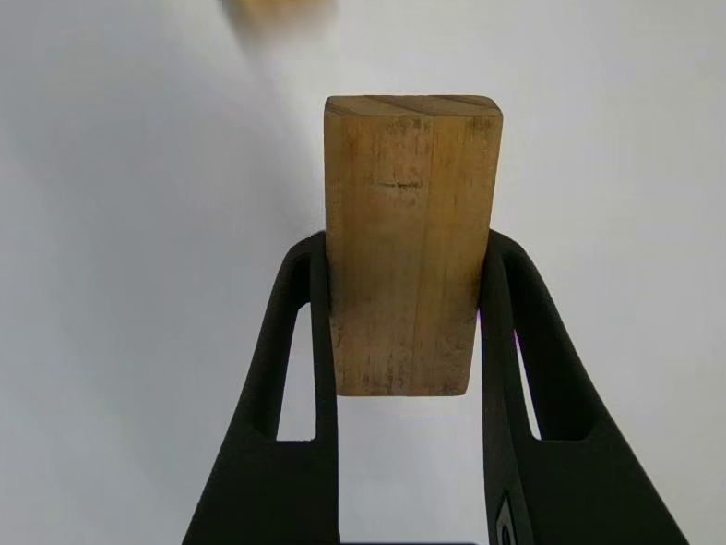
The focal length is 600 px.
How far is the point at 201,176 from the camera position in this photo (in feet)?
0.81

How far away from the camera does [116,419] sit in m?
0.26

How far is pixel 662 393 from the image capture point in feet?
1.06

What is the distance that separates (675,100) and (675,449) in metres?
0.19

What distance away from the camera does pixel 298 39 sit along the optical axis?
244 millimetres

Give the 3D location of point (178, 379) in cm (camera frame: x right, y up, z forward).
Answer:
(-8.2, -4.7, 26.2)

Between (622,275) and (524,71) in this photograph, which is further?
(622,275)

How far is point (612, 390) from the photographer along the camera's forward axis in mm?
315

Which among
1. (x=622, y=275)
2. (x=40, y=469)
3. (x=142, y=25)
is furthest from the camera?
(x=622, y=275)

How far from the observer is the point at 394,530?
0.30m

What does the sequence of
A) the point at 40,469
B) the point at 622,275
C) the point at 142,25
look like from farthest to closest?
the point at 622,275 → the point at 40,469 → the point at 142,25

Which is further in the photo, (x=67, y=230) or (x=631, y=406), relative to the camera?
(x=631, y=406)

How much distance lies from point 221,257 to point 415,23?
0.13 m

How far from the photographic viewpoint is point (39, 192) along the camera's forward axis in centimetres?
23.4

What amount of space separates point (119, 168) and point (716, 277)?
295 mm

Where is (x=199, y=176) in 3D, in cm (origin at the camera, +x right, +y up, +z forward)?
(-6.8, 4.0, 24.7)

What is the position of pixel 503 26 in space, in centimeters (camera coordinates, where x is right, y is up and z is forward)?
(6.1, 10.7, 26.2)

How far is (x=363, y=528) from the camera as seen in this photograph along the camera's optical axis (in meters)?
0.30

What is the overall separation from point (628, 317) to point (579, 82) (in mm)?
120

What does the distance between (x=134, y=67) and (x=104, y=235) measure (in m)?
0.07

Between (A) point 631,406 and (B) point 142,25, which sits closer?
(B) point 142,25

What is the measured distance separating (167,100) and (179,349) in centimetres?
10.6

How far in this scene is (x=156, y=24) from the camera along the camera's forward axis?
0.758ft
